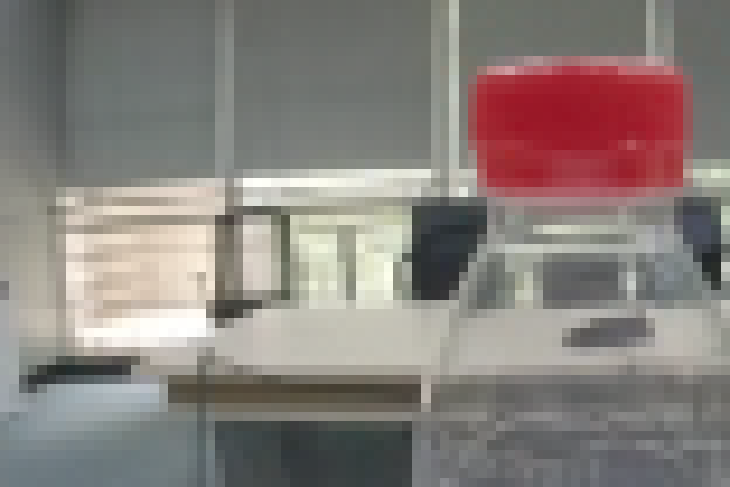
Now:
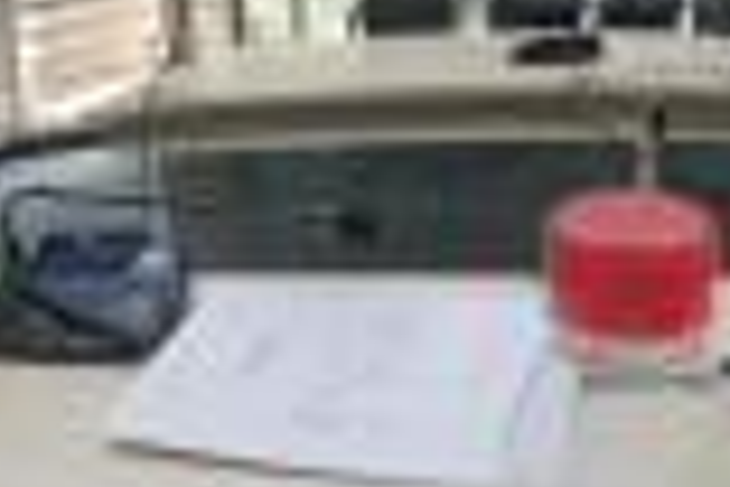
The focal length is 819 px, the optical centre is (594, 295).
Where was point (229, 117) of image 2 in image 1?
[283, 388]
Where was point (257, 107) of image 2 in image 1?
[311, 381]
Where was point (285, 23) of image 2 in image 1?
[333, 270]
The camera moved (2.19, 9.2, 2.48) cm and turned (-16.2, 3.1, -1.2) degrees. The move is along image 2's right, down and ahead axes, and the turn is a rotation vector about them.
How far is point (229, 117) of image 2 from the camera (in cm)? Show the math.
Match in image 1: (283, 388)
Lens distortion: too large to triangulate
Estimated depth ≈ 157.4 cm
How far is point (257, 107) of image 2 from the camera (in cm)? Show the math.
Match in image 1: (311, 381)
Lens distortion: too large to triangulate
Estimated depth ≈ 157.6 cm
